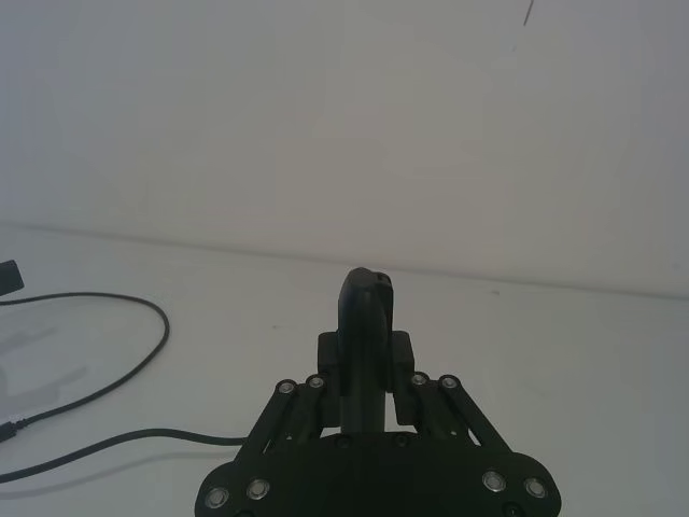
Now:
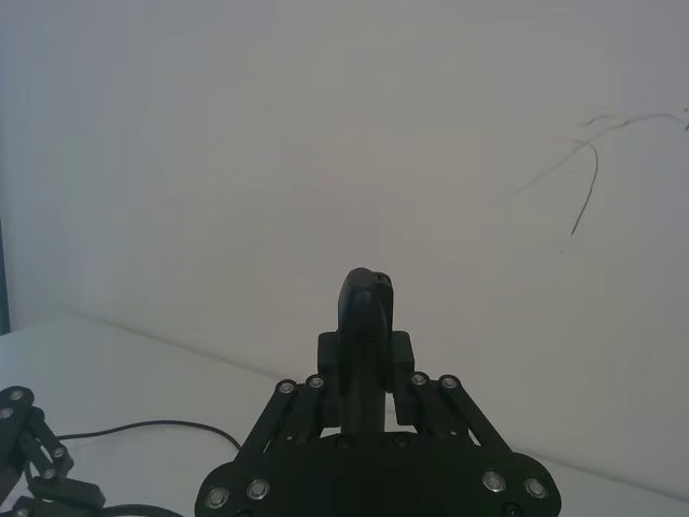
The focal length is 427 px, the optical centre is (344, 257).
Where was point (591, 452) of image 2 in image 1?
[550, 268]
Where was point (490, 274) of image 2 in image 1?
[436, 89]
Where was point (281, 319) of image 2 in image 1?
[216, 183]
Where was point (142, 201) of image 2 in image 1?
[25, 68]
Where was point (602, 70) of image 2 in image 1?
out of view
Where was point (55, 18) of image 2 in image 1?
out of view
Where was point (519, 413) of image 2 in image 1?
[478, 240]
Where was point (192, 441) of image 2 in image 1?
[131, 311]
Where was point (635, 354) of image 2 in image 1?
[591, 155]
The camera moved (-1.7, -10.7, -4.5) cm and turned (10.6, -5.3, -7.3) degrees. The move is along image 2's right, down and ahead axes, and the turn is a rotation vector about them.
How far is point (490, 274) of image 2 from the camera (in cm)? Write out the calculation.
In image 1: (436, 89)
Lens distortion: small
Without the rotation = (436, 89) rotated by (-10.6, 5.3, 7.3) degrees = (488, 187)
Shift in y = 187 - 274 = -87 px
Pixels from centre = 187 - 257 = -70 px
Depth = (focal length * move down - pixels from centre * move ahead) / shift = (427 * (-10.7) - (-70) * (-4.5)) / (-87) = (-4568.9 - 315) / (-87) = -4883.9 / (-87) = 56.1 cm
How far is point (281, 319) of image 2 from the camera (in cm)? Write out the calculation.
In image 1: (216, 183)
Lens distortion: small
Without the rotation = (216, 183) rotated by (-10.6, 5.3, 7.3) degrees = (265, 251)
Shift in y = 251 - 319 = -68 px
Pixels from centre = 251 - 257 = -6 px
Depth = (focal length * move down - pixels from centre * move ahead) / shift = (427 * (-10.7) - (-6) * (-4.5)) / (-68) = (-4568.9 - 27) / (-68) = -4595.9 / (-68) = 67.6 cm
